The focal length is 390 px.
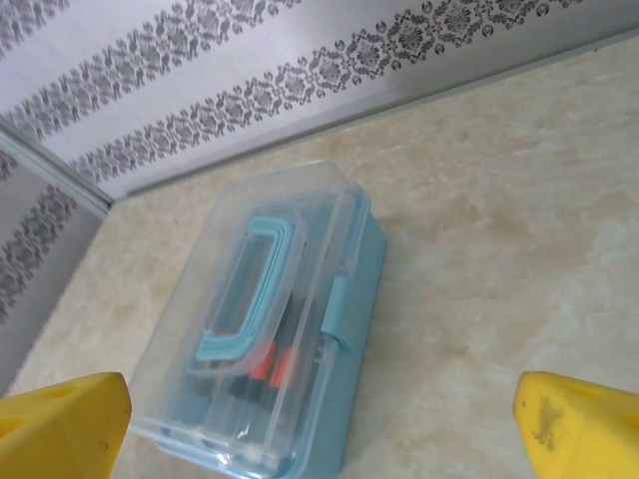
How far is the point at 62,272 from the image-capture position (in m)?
0.813

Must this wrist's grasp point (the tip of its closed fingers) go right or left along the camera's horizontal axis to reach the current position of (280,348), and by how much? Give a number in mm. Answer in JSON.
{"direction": "left", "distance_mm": 30}

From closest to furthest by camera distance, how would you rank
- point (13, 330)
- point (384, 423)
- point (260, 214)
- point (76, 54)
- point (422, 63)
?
point (384, 423), point (260, 214), point (422, 63), point (76, 54), point (13, 330)

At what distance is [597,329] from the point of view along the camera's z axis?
0.287 m

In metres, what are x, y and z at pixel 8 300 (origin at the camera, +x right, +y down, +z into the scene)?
(-0.580, 0.106, 0.723)

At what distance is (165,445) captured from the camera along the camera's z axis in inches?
12.38

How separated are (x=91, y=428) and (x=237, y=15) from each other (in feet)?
1.828

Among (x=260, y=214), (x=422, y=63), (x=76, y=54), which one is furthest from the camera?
(x=76, y=54)

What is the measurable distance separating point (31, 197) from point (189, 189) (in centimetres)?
35.2

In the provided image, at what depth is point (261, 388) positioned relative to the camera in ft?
0.938

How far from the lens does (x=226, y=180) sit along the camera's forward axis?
2.207ft

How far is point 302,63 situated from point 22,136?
1.960 ft

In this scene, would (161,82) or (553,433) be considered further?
(161,82)

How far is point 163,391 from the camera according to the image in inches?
12.53

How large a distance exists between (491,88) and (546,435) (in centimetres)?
49.0

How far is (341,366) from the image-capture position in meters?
0.318

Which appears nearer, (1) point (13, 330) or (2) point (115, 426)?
(2) point (115, 426)

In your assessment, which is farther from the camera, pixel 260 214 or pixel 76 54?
pixel 76 54

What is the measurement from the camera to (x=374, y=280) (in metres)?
0.387

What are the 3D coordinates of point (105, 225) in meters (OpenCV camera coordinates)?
(-0.449, -0.039, 0.818)

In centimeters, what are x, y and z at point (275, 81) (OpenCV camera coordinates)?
(-6.7, -24.4, 58.7)

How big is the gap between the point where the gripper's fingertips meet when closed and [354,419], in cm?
27.2

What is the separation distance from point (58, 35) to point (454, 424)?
0.727m

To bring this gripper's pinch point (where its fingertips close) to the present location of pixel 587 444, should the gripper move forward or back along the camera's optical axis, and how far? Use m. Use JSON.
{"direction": "back", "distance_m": 0.023}

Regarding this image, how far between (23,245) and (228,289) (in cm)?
67.2

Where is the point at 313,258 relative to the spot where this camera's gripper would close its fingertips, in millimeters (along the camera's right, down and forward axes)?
(-6, -23, 229)

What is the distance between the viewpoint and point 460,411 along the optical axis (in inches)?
11.84
